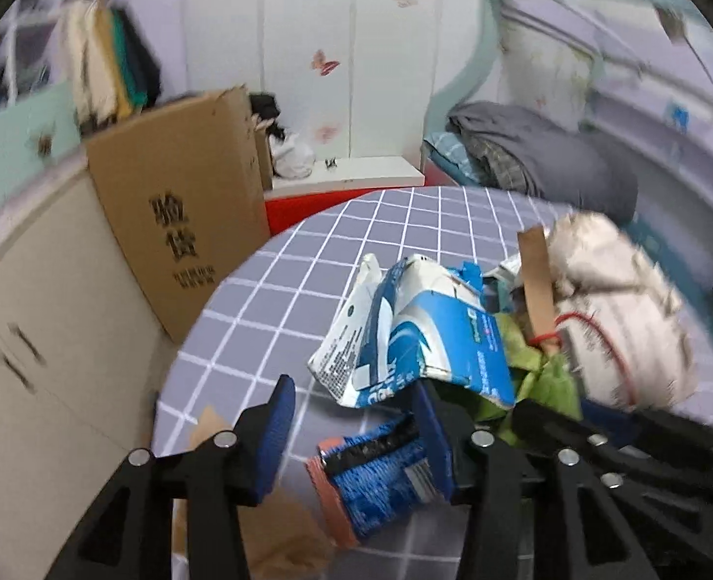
foreground pick, point (233,80) vs the flattened blue-and-white carton located at (418,340): The flattened blue-and-white carton located at (418,340)
the checked tabletop located at (349,233) observed depth: 0.278 m
estimated 3D distance, the checked tabletop located at (349,233) to the flattened blue-and-white carton located at (418,340): 0.176 m
range to point (237,305): 0.208 m
the blue snack wrapper located at (379,473) camera depth: 0.109 m
